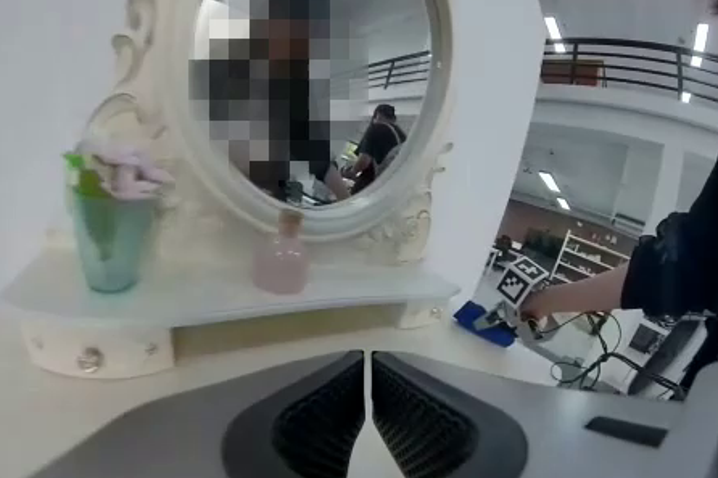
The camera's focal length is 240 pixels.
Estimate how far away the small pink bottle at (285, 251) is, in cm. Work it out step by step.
True span ≈ 6.1 cm
Opposite edges: (258, 251), (305, 251)
Apparent span = 305 − 258 = 47 px
Distance = focal length × true span / apparent span = 240 × 6.1 / 47 = 31.1 cm
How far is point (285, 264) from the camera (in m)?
0.303
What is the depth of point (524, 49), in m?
0.681
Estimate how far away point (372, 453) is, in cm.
20.3
